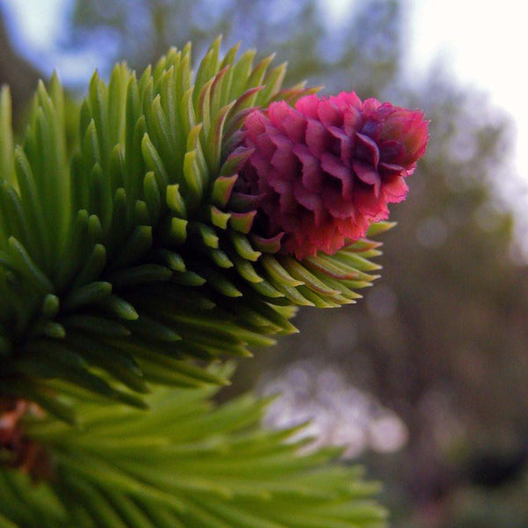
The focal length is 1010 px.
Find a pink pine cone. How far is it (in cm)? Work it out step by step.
Position in the image: (328, 168)
Edges: (260, 201), (427, 122)
Apparent span = √((427 − 260)² + (201 − 122)²) = 185 px
Actual span ≈ 2.3 cm
Distance from the camera = focal length × actual span ÷ apparent span = 1010 × 2.3 ÷ 185 = 12.6 cm
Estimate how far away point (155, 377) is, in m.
0.15
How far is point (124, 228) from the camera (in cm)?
13.7
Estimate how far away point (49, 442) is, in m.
0.17
